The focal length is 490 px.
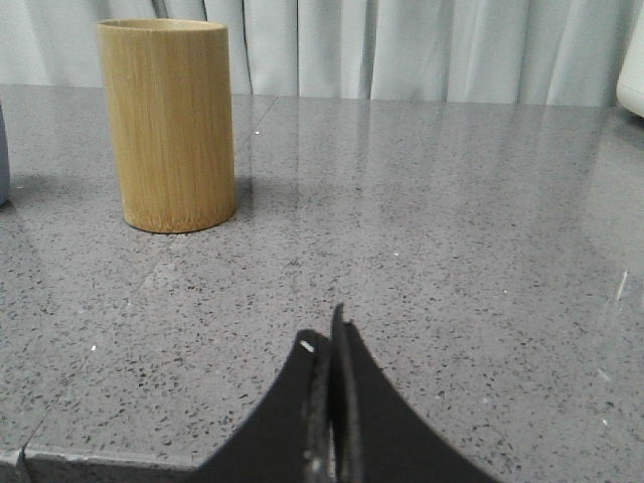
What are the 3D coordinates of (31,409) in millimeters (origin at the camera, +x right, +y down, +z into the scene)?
(-116, 73, 203)

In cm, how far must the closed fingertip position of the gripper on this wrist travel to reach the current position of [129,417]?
12.2

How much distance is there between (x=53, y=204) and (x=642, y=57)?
2.130 ft

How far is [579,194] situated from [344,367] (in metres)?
0.397

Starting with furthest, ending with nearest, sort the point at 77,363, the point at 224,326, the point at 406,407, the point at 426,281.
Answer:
the point at 426,281, the point at 224,326, the point at 77,363, the point at 406,407

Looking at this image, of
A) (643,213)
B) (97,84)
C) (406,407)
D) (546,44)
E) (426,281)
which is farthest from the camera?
(97,84)

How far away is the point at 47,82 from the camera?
774mm

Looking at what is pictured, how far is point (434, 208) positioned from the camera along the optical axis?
390 millimetres

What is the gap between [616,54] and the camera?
0.680 metres

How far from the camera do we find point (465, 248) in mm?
332

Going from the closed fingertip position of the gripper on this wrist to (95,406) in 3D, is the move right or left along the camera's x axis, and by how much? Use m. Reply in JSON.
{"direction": "left", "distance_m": 0.095}

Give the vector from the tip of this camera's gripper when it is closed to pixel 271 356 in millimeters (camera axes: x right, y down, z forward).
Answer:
(-25, 27, 116)

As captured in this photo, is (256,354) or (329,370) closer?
(329,370)

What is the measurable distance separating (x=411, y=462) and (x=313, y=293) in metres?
0.216

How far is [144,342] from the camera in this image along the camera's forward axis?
0.240m

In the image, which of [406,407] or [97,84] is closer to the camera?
[406,407]

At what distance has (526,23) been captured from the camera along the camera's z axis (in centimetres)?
67.9

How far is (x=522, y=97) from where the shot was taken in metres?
0.730

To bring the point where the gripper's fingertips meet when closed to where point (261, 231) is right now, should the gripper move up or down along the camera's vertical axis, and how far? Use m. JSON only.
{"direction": "up", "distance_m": 0.030}

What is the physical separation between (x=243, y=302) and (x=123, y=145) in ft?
0.442

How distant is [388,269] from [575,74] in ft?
1.819

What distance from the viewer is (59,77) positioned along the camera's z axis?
77.0 cm

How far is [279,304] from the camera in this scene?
27.0 centimetres

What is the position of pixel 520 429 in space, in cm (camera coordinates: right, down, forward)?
(8.0, 7.9, 19.8)

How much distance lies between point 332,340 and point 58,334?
0.631ft

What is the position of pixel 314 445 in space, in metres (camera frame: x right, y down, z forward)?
(-0.001, 0.030, 0.069)

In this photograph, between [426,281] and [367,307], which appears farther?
[426,281]
